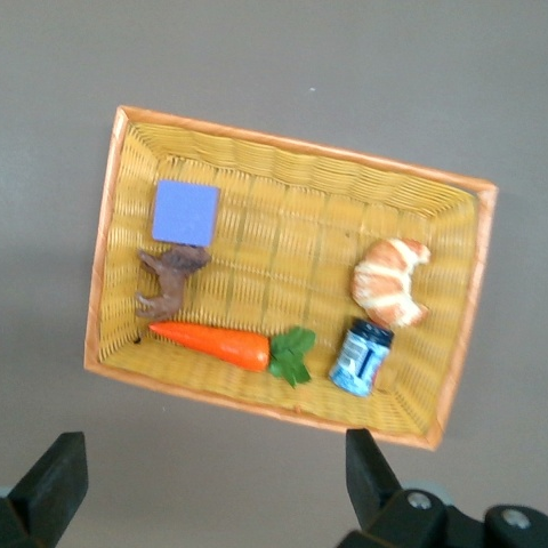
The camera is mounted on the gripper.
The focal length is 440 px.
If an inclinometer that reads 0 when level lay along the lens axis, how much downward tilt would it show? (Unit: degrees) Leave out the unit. 86
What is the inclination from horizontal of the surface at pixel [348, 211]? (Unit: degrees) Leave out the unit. 2
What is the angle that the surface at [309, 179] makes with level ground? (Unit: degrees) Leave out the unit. 68
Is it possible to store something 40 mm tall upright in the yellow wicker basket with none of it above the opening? yep
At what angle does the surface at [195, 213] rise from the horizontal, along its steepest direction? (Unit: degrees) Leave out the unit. 6
